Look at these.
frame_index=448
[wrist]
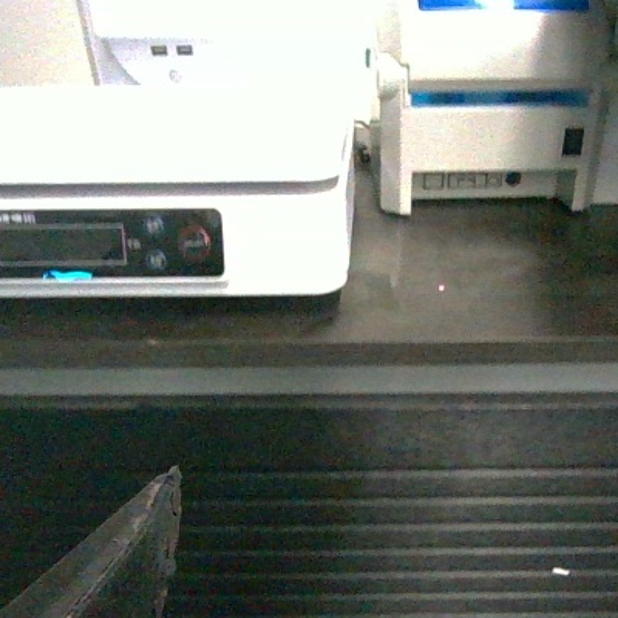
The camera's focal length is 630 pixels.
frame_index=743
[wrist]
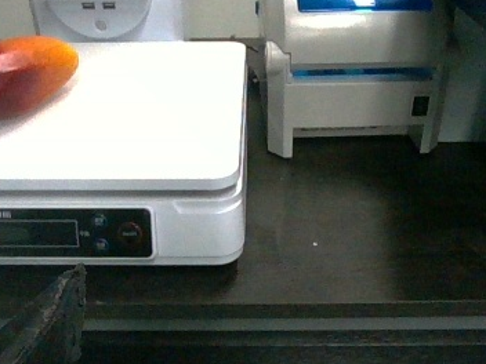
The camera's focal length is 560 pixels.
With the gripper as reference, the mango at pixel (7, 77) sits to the left.
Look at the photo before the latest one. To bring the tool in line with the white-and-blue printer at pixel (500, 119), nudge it right.
